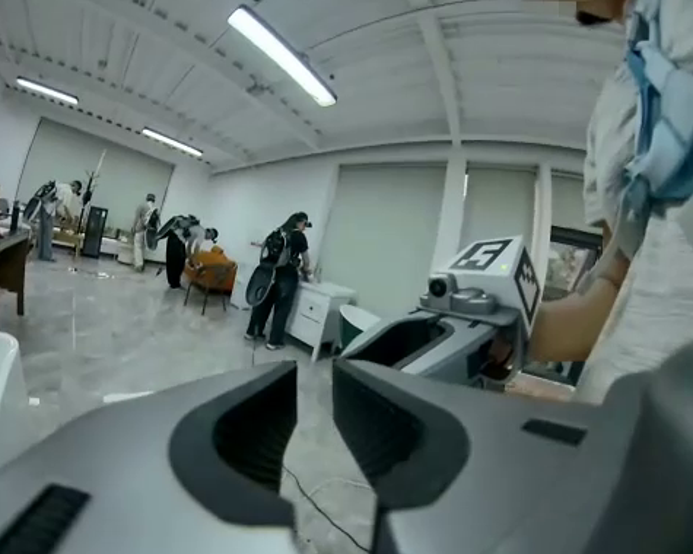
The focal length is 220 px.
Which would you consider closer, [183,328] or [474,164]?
[183,328]

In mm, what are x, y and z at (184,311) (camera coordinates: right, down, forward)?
(-2105, 503, 2419)

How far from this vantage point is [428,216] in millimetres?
2529

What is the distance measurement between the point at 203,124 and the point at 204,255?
8.180ft

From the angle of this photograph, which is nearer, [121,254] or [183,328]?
[183,328]

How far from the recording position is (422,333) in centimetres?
20.5

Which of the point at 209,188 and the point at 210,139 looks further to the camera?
the point at 209,188

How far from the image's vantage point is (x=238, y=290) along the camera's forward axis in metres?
3.38

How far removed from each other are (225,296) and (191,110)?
3.25m

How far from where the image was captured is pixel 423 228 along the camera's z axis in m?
2.55

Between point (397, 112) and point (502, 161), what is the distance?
1304mm

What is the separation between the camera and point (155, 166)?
3386mm

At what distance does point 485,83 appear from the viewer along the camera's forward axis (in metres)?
1.41

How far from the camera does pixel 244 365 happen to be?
1.83m

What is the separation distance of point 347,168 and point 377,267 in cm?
157.6

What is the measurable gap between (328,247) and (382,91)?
82.17 inches

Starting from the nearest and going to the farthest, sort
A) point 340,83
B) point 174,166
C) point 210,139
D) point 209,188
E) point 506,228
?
1. point 340,83
2. point 506,228
3. point 210,139
4. point 174,166
5. point 209,188

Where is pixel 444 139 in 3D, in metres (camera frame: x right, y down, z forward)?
(1.170, -1.537, 2.177)

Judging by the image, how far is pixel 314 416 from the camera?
4.883ft

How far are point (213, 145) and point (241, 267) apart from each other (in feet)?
7.85

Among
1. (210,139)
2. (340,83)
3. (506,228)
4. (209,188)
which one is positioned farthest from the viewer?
(209,188)

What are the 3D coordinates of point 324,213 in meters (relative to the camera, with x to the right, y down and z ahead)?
(-0.308, -0.929, 3.106)

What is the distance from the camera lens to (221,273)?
9.488 feet
